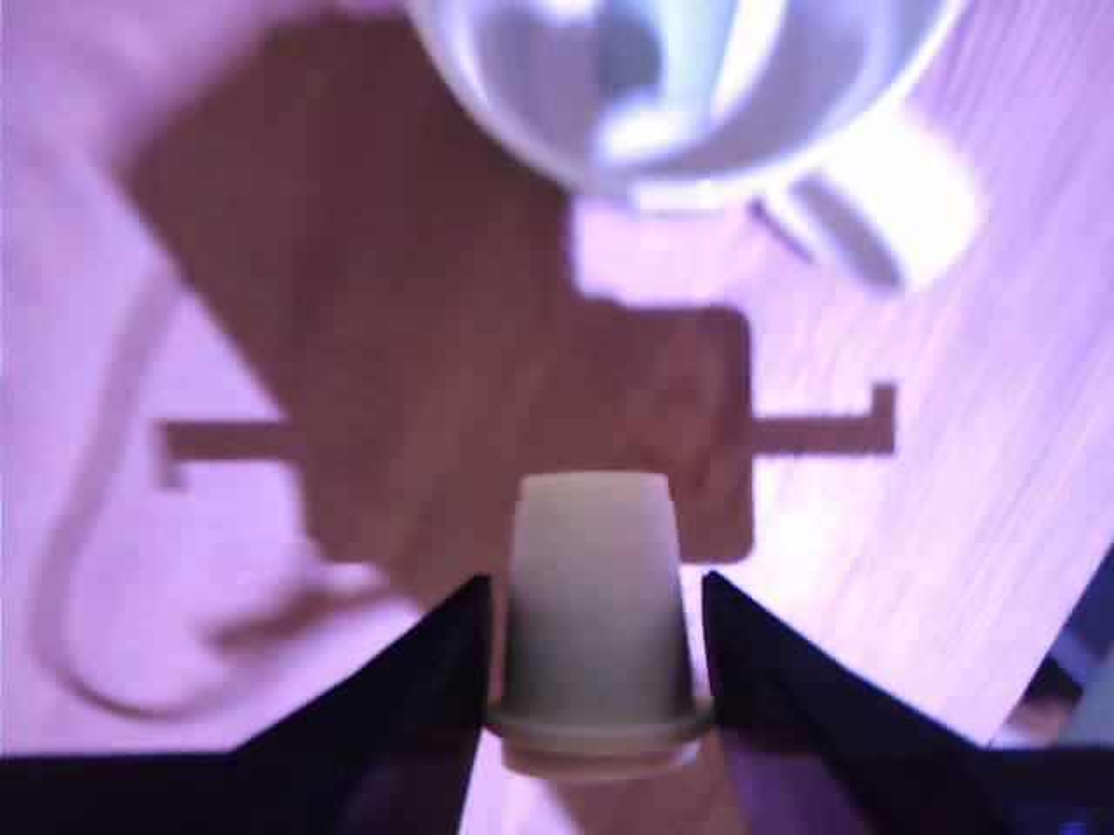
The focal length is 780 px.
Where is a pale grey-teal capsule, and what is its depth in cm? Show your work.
Location: (592, 616)
Endpoints: (598, 472), (598, 780)
Apparent size = 780 - 472 = 308 px
Actual size ≈ 4.4 cm
Depth = focal length * actual size / apparent size = 780 * 4.4 / 308 = 11.1 cm
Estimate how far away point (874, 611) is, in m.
0.202
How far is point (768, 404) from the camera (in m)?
0.196
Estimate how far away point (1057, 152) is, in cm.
18.2
